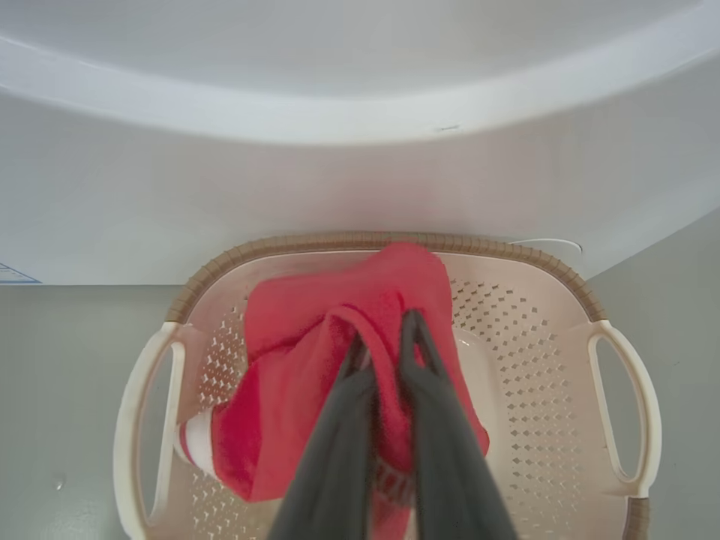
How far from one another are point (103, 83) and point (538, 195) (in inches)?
9.87

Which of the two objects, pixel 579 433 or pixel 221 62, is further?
pixel 579 433

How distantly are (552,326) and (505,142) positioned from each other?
13.2 cm

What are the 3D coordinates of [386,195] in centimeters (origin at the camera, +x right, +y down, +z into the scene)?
(1.8, -4.9, 24.2)

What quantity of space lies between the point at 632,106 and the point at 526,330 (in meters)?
0.16

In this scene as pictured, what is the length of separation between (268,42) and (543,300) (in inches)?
8.81

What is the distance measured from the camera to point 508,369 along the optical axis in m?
0.28

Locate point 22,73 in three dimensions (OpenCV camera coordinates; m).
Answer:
(-0.136, -0.079, 0.154)

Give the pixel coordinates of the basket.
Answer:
[391,241]

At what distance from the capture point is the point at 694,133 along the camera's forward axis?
0.19 meters

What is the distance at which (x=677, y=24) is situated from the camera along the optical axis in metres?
0.13

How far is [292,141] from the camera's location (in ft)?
0.62

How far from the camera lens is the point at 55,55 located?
0.512 ft

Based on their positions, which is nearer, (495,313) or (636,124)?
(636,124)

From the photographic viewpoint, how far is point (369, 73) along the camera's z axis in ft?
0.55

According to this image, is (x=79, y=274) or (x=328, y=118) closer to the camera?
(x=328, y=118)

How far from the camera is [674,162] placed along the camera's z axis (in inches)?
8.45

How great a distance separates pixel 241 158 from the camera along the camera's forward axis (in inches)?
7.89
